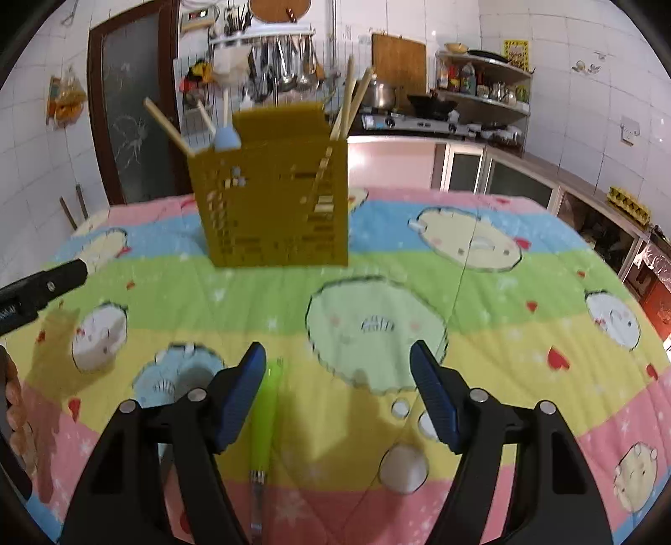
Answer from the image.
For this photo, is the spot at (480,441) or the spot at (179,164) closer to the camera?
The spot at (480,441).
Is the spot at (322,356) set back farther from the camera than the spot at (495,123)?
No.
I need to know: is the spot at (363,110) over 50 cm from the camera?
Yes.
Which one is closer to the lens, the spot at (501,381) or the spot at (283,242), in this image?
The spot at (501,381).
